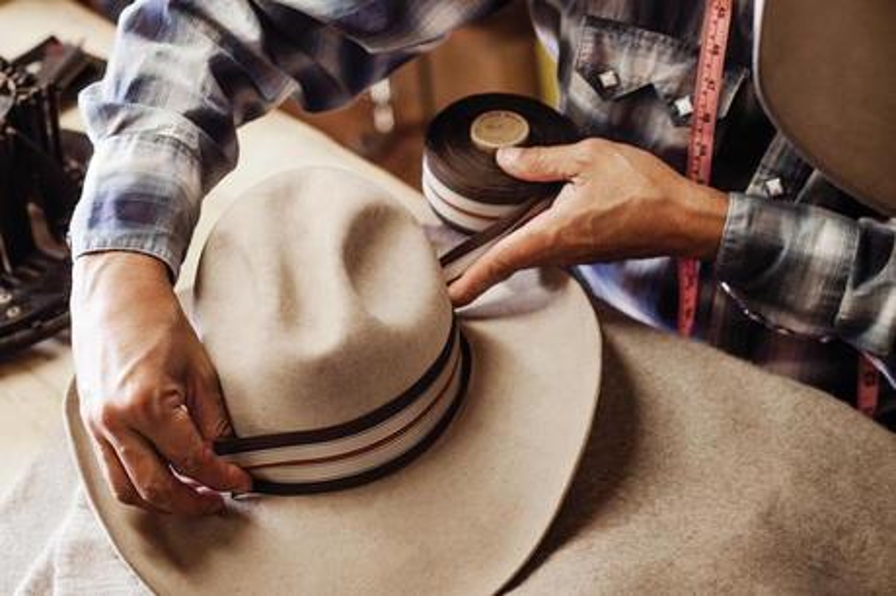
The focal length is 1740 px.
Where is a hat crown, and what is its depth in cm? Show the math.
Position in the image: (318, 302)
Endpoints: (265, 433), (367, 184)
Span in the image = √((367 − 265)² + (433 − 184)²) = 269 px
Real span ≈ 16.0 cm
Distance from the camera = focal length × real span ÷ span in the image = 1740 × 16.0 ÷ 269 = 103.5 cm
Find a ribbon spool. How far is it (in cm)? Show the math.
Position in the image: (476, 164)
Endpoints: (435, 211), (540, 104)
Span in the image = √((540 − 435)² + (211 − 104)²) = 150 px
Real span ≈ 10.0 cm
Distance from the camera = focal length × real span ÷ span in the image = 1740 × 10.0 ÷ 150 = 116.0 cm
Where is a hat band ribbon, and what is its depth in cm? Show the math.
Position in the image: (359, 435)
Endpoints: (254, 484), (466, 384)
Span in the image = √((466 − 254)² + (484 − 384)²) = 234 px
Real span ≈ 14.0 cm
Distance from the camera = focal length × real span ÷ span in the image = 1740 × 14.0 ÷ 234 = 104.1 cm
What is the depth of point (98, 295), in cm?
105.1
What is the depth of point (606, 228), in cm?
112.1
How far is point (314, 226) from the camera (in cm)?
105.9
